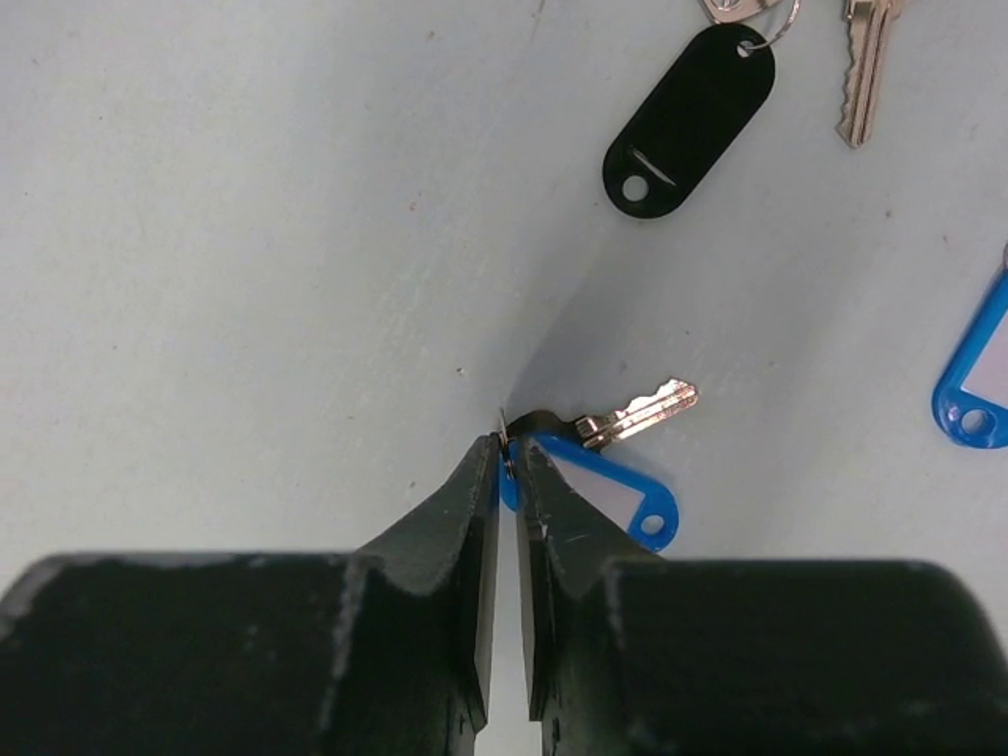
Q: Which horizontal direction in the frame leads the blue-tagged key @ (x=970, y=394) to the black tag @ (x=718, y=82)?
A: left
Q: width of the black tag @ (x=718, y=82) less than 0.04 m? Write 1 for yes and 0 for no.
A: 1
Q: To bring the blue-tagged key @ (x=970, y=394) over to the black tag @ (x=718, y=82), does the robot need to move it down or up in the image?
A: up
